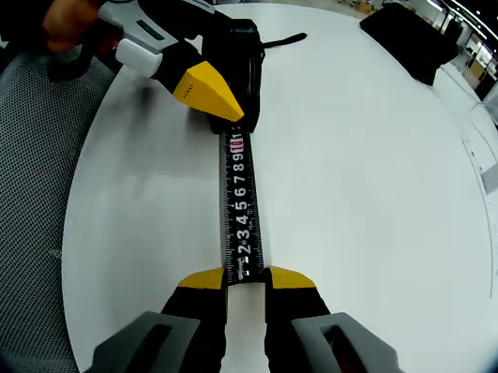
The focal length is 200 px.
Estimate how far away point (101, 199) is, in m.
0.148
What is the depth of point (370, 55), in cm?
24.5
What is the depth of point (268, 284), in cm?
8.5
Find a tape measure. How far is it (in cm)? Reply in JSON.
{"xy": [241, 235], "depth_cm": 11.5}
